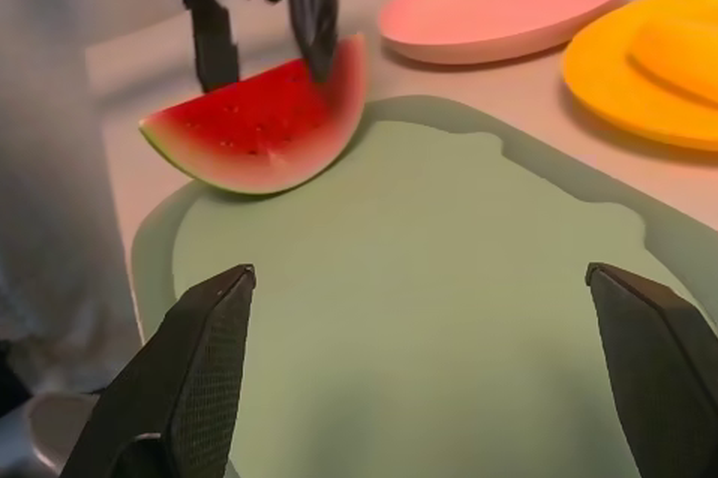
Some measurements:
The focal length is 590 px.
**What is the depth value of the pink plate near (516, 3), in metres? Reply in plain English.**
The depth of the pink plate near (516, 3) is 0.440m.

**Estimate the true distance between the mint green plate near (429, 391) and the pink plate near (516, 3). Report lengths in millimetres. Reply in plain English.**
The straight-line distance between the mint green plate near (429, 391) and the pink plate near (516, 3) is 341mm.

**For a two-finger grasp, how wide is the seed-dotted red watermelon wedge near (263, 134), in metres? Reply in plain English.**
The seed-dotted red watermelon wedge near (263, 134) is roughly 0.063m across.

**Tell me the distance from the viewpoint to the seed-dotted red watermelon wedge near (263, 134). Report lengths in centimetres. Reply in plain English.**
The camera sees the seed-dotted red watermelon wedge near (263, 134) at a depth of 32.3cm.

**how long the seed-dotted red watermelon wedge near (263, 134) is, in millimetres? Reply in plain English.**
The length of the seed-dotted red watermelon wedge near (263, 134) is about 112mm.

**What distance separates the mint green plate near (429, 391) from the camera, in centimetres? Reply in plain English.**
Along the camera's viewing axis, the mint green plate near (429, 391) is 21.0cm out.

